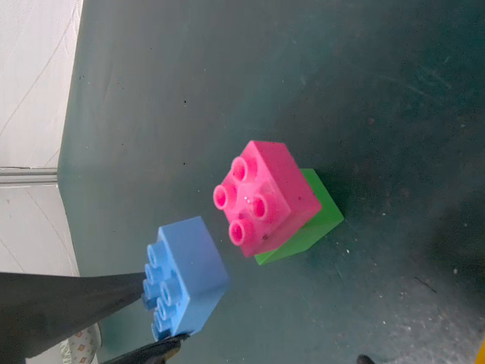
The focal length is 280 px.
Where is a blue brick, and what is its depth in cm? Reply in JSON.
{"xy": [187, 282], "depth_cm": 12.0}
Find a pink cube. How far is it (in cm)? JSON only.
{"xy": [265, 197], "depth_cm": 10.2}
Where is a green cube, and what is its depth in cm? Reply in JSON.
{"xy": [329, 218], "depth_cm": 13.7}
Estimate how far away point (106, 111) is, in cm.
41.7
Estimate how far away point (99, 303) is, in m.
0.131
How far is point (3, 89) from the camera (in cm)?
53.9
